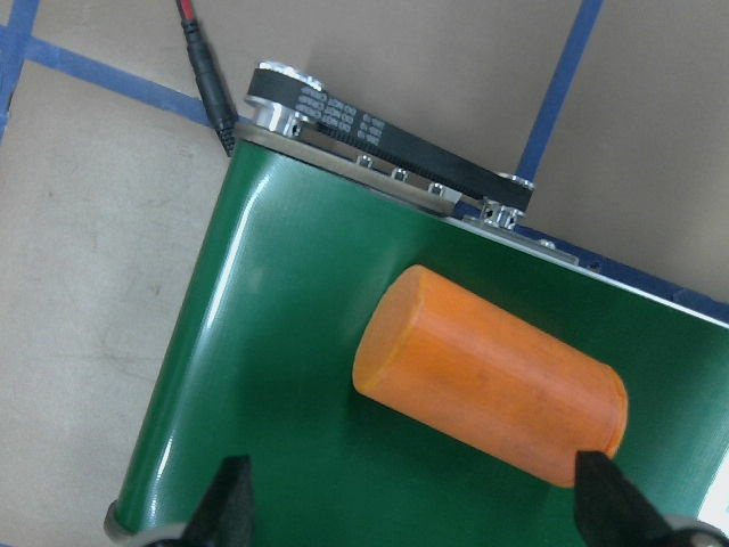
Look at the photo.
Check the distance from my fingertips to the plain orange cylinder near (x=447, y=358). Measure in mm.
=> 35 mm
